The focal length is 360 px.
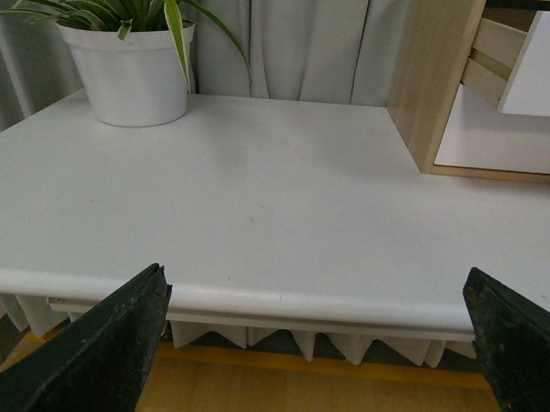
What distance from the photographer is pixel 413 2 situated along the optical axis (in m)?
0.546

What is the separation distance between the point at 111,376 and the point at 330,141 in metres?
0.498

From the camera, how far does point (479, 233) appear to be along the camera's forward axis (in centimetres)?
37.2

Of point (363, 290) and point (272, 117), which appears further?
point (272, 117)

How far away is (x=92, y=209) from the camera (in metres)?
0.372

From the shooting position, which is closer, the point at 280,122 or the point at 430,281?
the point at 430,281

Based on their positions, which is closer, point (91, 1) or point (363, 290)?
point (363, 290)

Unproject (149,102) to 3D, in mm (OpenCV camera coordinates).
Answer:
(-178, -148, 519)

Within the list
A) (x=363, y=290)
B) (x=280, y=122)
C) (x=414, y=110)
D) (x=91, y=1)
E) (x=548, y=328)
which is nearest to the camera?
(x=548, y=328)

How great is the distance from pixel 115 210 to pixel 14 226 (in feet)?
0.293

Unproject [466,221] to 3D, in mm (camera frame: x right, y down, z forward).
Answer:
(206, 17, 387)

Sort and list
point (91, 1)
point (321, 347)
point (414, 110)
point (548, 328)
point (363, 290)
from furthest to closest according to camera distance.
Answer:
1. point (321, 347)
2. point (414, 110)
3. point (91, 1)
4. point (363, 290)
5. point (548, 328)

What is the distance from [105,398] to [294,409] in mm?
977

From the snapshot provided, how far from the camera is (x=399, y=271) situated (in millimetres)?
319

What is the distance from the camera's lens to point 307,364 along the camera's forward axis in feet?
3.360

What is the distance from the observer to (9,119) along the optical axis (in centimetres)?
67.2

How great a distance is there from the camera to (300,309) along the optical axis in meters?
0.284

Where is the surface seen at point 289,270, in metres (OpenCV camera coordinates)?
(0.012, 0.055, 0.311)

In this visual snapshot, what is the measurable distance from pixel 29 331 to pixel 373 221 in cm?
113.9

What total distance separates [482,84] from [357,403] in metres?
0.866

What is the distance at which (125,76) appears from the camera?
1.585 ft

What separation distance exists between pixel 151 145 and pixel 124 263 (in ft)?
0.767

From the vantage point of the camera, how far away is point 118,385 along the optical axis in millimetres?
77
